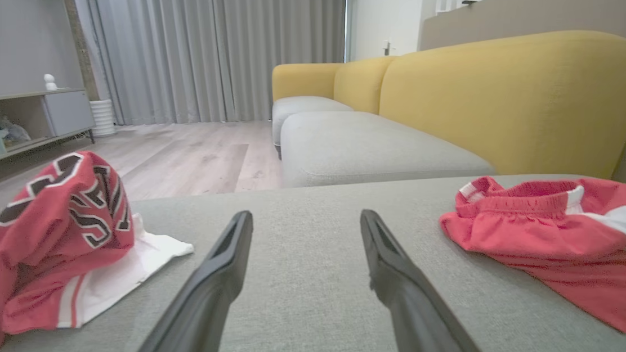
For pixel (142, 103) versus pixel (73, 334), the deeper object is pixel (142, 103).
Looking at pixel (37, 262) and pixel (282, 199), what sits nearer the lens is pixel (37, 262).
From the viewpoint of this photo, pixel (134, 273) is 26 centimetres away.
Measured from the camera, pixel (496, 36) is 124 centimetres away.
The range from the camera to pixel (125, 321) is 21 centimetres.
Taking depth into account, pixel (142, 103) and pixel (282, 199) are 378 centimetres apart.
